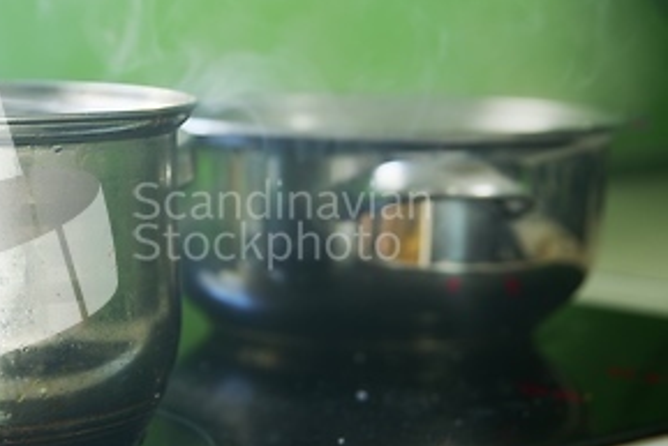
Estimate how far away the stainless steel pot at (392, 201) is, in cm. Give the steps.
Endpoints: (171, 209), (600, 215)
Real size ≈ 18.3 cm
Size in pixels = √((600 - 171)² + (215 - 209)²) = 429 px
Focal length ≈ 2650 px
Depth = focal length · real size / size in pixels = 2650 · 18.3 / 429 = 113.0 cm
